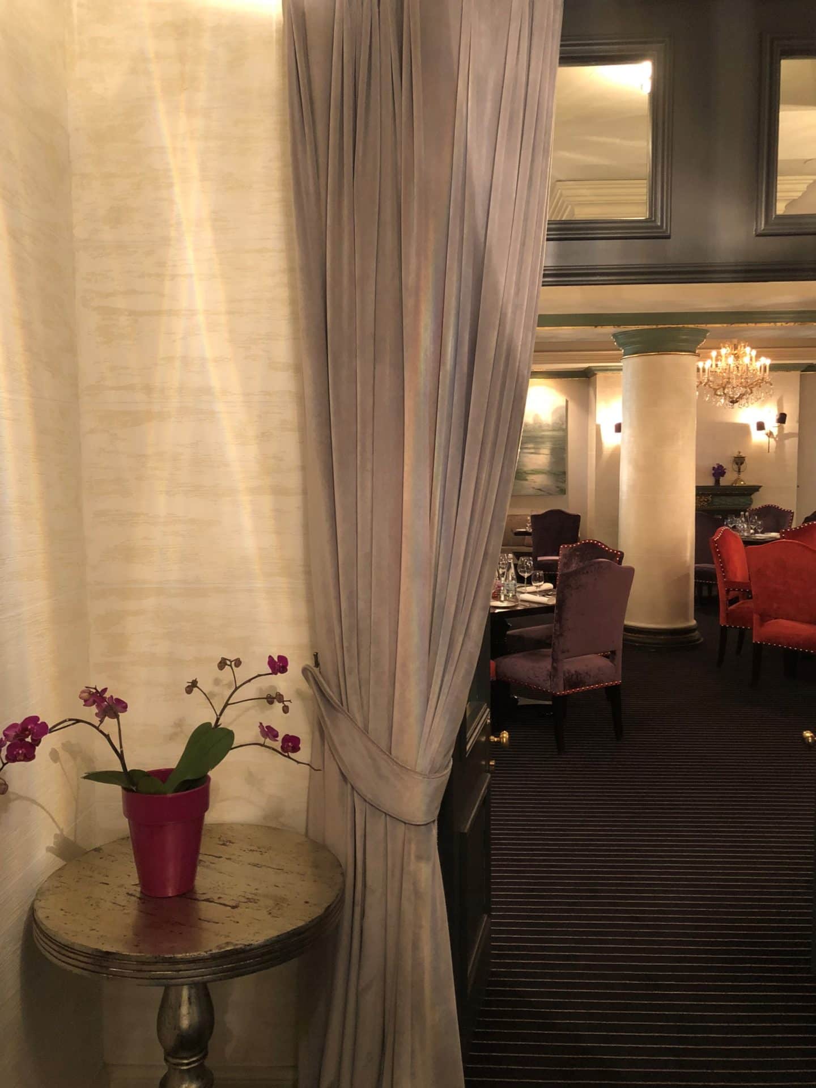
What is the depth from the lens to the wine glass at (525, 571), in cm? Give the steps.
Opposite edges: (523, 555), (527, 584)
Real size across the line of sight: about 19.5 cm
Apparent size = sqrt((527 - 523)^2 + (584 - 555)^2) = 29 px
Focal length: about 880 px
Depth = focal length * real size / apparent size = 880 * 19.5 / 29 = 591.7 cm
